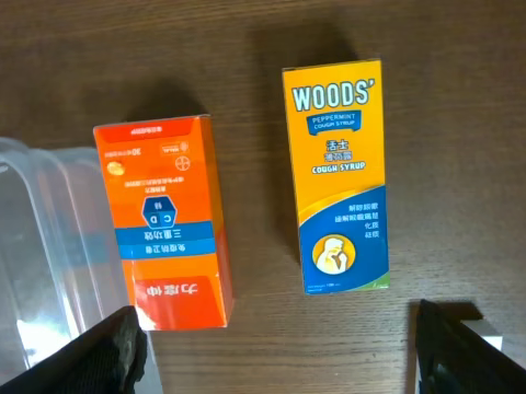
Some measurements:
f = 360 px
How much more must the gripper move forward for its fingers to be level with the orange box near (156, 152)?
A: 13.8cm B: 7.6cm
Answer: A
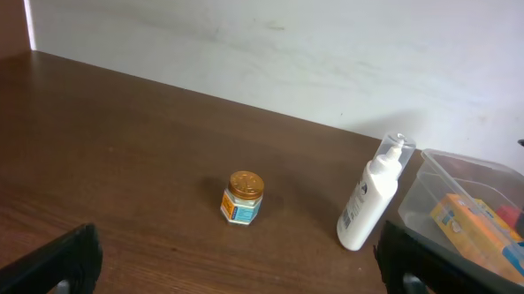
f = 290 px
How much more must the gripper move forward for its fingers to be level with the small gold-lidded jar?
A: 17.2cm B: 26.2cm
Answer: A
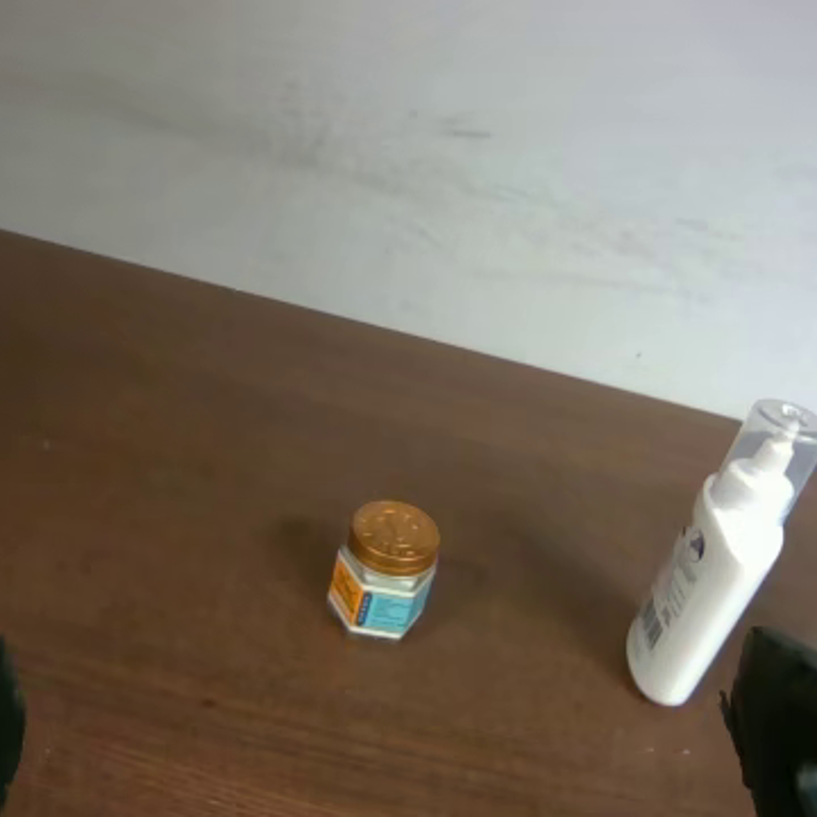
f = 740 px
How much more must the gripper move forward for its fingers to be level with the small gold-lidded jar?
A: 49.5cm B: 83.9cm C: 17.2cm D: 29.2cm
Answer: C
